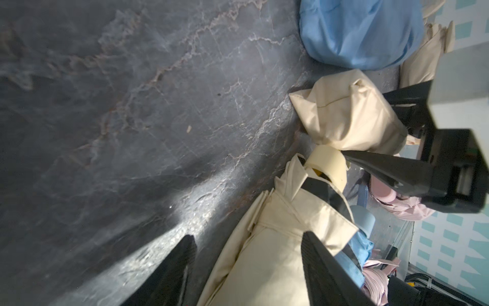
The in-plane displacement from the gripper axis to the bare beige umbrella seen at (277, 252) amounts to 2.1 centimetres right and 2.0 centimetres down.
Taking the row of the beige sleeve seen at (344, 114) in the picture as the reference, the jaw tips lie below it.
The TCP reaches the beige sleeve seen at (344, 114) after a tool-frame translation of 7.9 centimetres right, 4.9 centimetres up and 7.2 centimetres forward.
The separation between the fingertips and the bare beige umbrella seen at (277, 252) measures 3.1 centimetres.
